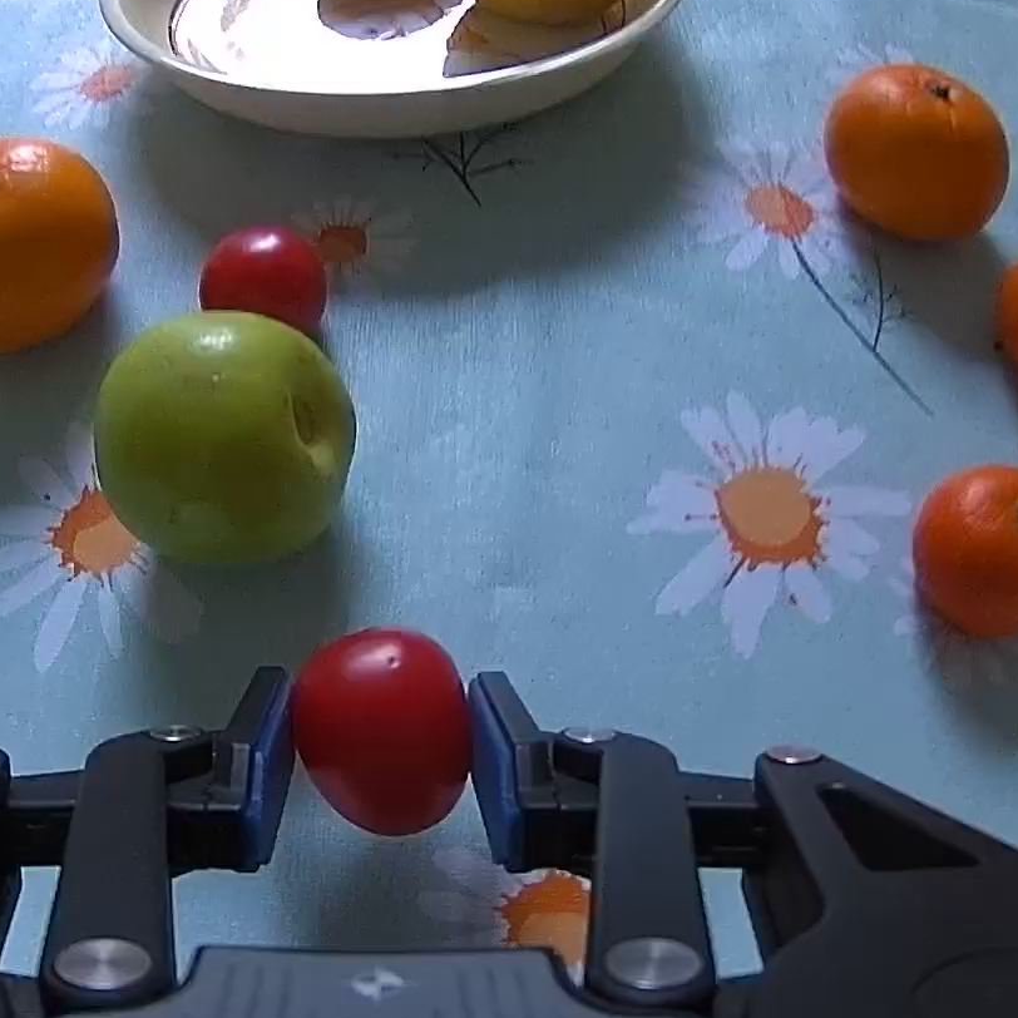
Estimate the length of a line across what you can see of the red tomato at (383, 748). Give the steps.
Physical size ~ 3.2 cm
Opposite edges: (383, 628), (383, 836)
Size in the image = 836 - 628 = 208 px
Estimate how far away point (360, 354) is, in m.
0.23
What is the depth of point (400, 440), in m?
0.22
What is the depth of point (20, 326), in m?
0.22
